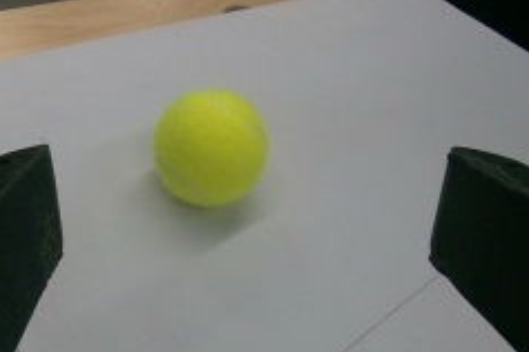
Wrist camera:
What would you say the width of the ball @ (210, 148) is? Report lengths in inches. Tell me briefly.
The width of the ball @ (210, 148) is 2.4 inches.
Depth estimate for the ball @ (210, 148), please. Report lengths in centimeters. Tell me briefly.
Relative to the camera, the ball @ (210, 148) sits at a depth of 24.9 centimeters.
